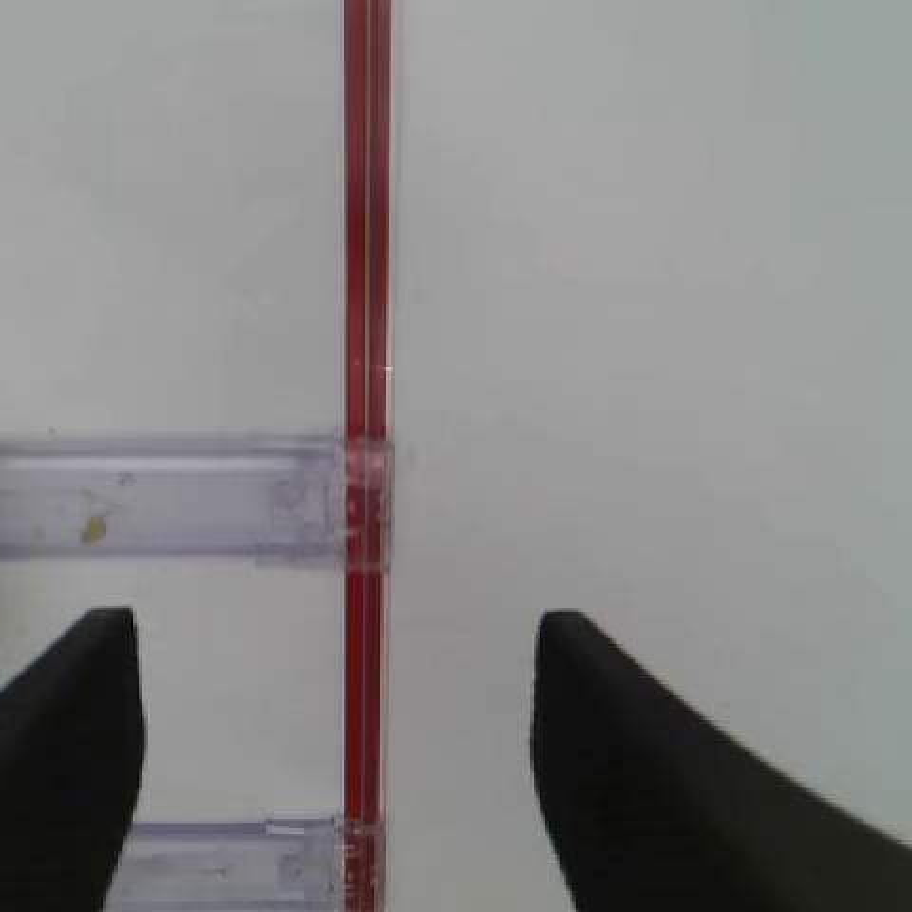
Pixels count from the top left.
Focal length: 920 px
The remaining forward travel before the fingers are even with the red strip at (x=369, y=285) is 123 millimeters.
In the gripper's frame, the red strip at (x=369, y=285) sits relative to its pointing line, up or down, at 24 millimeters up.
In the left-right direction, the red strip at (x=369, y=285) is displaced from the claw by 8 millimeters right.
